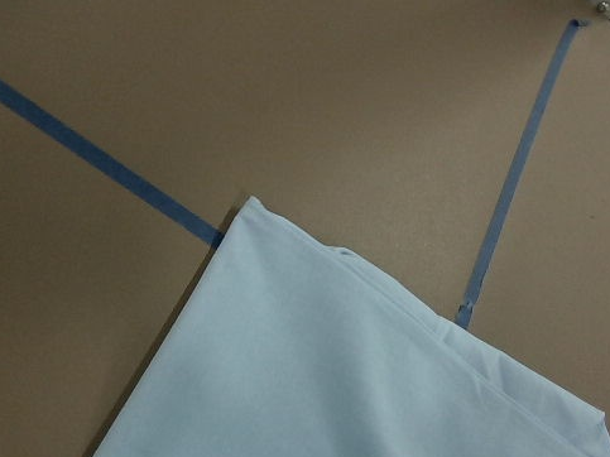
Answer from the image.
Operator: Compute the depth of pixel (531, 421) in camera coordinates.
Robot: 36.6 centimetres or so.
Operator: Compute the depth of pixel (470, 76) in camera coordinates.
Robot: 43.9 centimetres or so.
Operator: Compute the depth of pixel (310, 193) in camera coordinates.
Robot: 35.1 centimetres or so.
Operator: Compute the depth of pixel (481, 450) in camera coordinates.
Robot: 34.5 centimetres or so.
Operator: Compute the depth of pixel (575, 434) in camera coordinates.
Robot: 37.7 centimetres or so.
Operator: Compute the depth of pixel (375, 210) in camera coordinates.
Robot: 36.7 centimetres or so.
